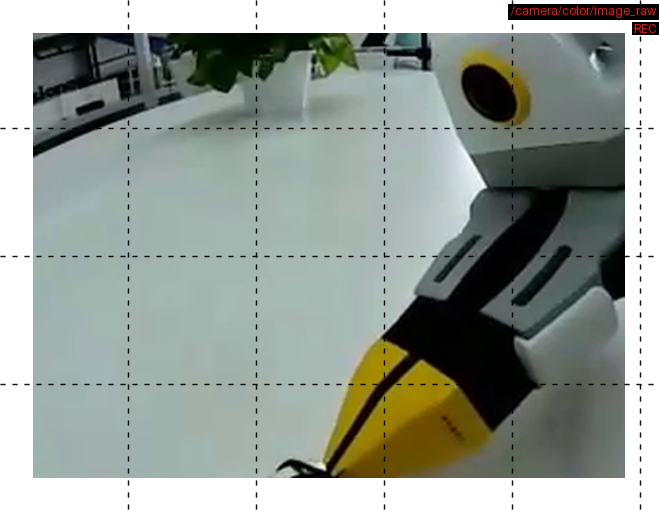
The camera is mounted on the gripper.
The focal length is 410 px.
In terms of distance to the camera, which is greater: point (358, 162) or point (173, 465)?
Point (358, 162)
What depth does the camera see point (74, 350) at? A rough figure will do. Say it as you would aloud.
Eight inches
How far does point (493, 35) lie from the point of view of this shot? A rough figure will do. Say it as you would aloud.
Four inches
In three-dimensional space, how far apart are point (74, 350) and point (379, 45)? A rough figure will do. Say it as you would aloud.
Eighty-four inches
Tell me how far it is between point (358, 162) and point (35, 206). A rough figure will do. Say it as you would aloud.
Seventeen inches
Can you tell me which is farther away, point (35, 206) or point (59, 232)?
Point (35, 206)
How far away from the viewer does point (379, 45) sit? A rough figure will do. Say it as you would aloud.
Seventy-seven inches
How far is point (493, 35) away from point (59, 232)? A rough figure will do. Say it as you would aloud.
Seventeen inches
